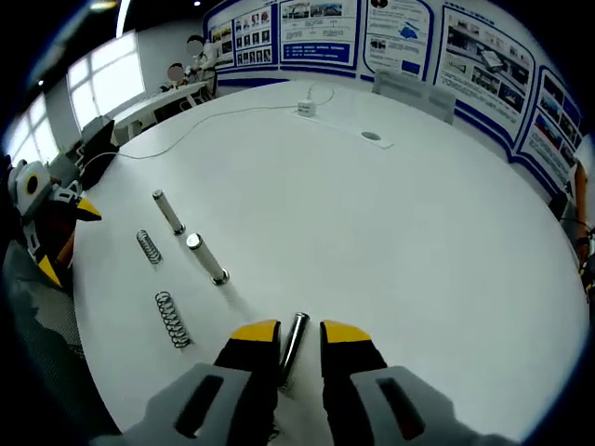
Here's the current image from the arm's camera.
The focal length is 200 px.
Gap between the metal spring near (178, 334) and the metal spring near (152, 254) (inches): 1.5 inches
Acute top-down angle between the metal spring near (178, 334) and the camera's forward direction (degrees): 40 degrees
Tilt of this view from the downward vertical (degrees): 41 degrees
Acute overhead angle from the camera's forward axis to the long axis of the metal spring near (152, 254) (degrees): 53 degrees
